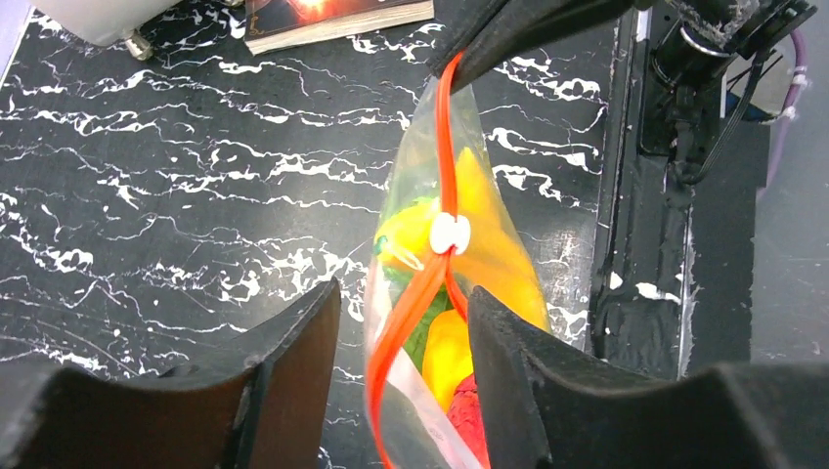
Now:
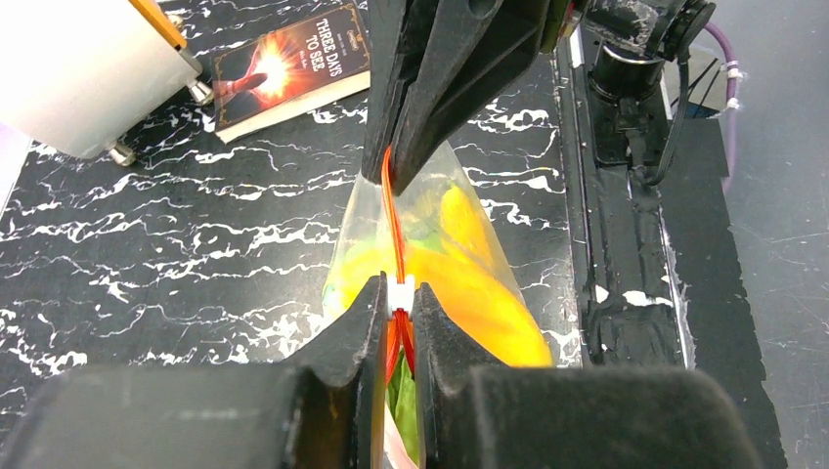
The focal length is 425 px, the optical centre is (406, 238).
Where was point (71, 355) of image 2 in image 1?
[77, 252]
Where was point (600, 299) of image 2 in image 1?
[613, 286]
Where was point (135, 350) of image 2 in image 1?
[143, 258]
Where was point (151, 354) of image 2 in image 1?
[160, 265]
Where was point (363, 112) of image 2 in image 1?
[407, 47]
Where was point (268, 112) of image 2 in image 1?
[305, 29]
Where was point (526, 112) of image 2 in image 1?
[578, 82]
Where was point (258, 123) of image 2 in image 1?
[292, 39]
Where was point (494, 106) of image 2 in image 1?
[546, 69]
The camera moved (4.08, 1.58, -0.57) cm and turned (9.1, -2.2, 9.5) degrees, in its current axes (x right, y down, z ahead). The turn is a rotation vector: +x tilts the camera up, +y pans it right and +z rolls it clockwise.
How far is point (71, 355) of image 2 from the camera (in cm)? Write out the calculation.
In image 1: (77, 252)
Lens distortion: small
Without the rotation = (77, 252) rotated by (-9.1, 2.2, -9.5) degrees = (106, 372)
Parallax in x = 106 − 71 = 35 px
Pixels from centre = 106 − 406 = -300 px
Depth = (focal length × move right − pixels from centre × move ahead) ÷ parallax = (425 × 4.08 − (-300) × (-0.57)) ÷ 35 = (1734 − 171) ÷ 35 = 1563 ÷ 35 = 44.7 cm
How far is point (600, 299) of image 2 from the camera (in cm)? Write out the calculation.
In image 1: (613, 286)
Lens distortion: small
Without the rotation = (613, 286) rotated by (-9.1, 2.2, -9.5) degrees = (650, 319)
Parallax in x = 650 − 600 = 50 px
Pixels from centre = 650 − 406 = 244 px
Depth = (focal length × move right − pixels from centre × move ahead) ÷ parallax = (425 × 4.08 − 244 × (-0.57)) ÷ 50 = (1734 − (-139.08)) ÷ 50 = 1873.08 ÷ 50 = 37.5 cm
